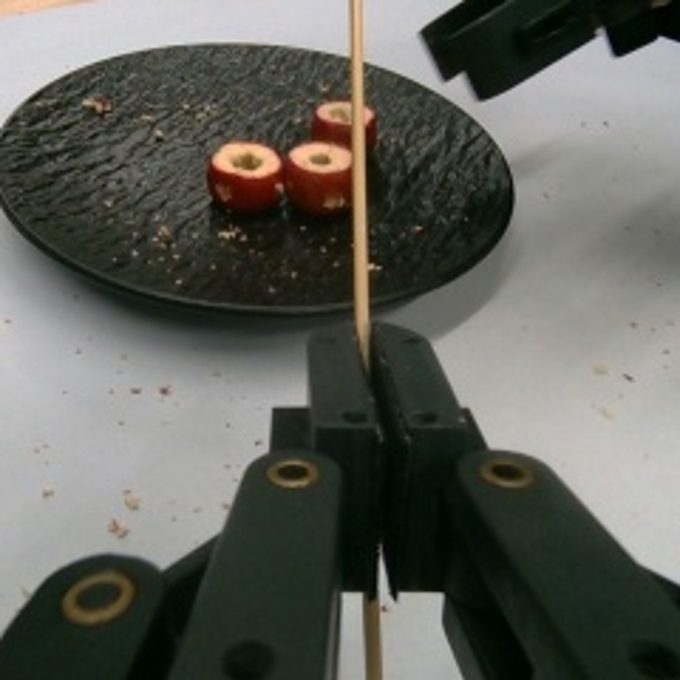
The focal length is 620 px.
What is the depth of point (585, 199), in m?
0.292
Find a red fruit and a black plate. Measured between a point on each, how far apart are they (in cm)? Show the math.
Red fruit: pixel (245, 162), depth ≈ 24.4 cm
Black plate: pixel (97, 174), depth ≈ 24.6 cm
Offset in the image plane ≈ 5.9 cm
Depth offset = 24.6 - 24.4 = 0.2 cm
Straight-line distance = √(offset in the image plane² + depth offset²) = √(5.9² + 0.2²) = 5.9 cm
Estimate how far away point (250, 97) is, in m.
0.305
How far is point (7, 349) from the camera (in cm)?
19.5
